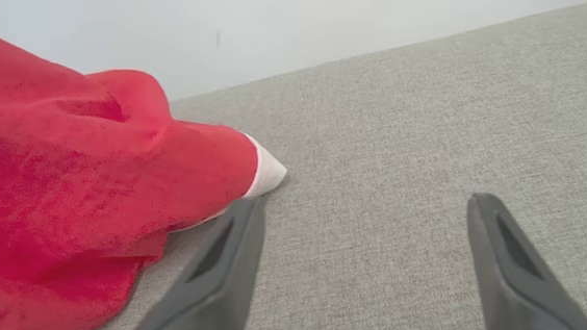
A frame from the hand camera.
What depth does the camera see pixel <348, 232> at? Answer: I'd estimate 22.7 cm.
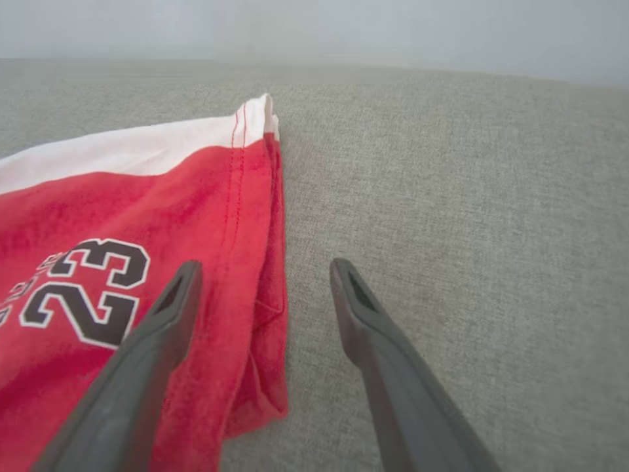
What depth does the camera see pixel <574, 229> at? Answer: I'd estimate 12.9 cm.
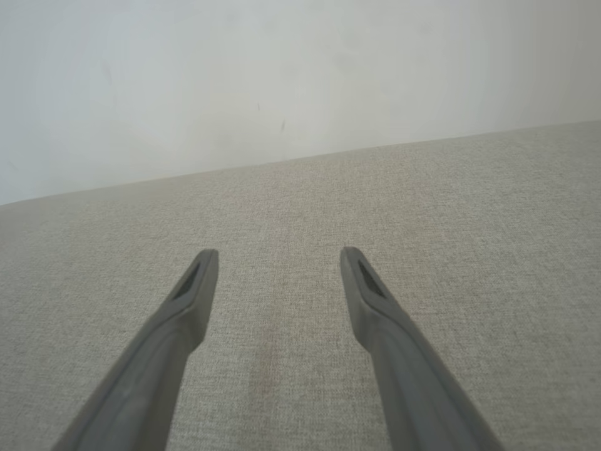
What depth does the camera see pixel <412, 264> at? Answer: I'd estimate 18.1 cm.
